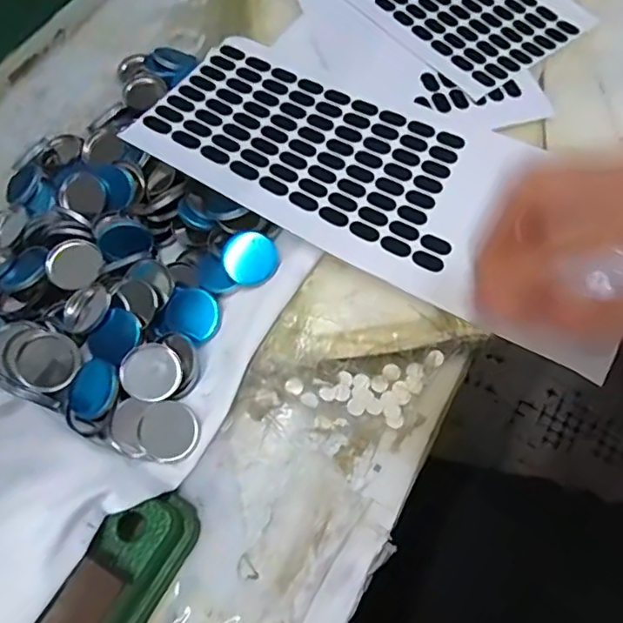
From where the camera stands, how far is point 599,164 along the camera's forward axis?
0.211 m

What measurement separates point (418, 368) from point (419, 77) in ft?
0.665

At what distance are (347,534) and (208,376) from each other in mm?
110

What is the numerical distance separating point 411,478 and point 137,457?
0.471ft

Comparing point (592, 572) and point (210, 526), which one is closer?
point (210, 526)

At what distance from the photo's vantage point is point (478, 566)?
425 mm

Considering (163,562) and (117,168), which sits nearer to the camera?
(163,562)

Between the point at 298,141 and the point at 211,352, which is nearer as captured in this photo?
the point at 211,352

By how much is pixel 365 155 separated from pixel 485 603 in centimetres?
32.8

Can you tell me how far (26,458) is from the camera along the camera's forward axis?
0.872 feet

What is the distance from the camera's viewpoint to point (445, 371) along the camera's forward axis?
0.311 metres

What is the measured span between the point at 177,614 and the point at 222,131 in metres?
0.265

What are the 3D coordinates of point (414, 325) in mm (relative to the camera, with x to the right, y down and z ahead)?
(56, 8, 308)

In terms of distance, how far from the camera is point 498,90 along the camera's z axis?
375mm

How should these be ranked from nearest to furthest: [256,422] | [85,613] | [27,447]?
[85,613]
[27,447]
[256,422]

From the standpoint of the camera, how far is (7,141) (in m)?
0.414

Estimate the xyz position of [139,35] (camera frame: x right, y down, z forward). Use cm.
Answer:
(-13.9, -22.4, 45.8)

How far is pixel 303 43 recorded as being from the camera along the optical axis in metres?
0.395

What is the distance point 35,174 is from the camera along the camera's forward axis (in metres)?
0.375

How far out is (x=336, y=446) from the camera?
0.298 m

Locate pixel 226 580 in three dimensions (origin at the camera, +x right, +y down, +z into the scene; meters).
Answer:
(-0.041, 0.131, 0.274)

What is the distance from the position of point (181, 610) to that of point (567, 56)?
16.64 inches

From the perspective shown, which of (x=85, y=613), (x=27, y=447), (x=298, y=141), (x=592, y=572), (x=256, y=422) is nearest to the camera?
(x=85, y=613)
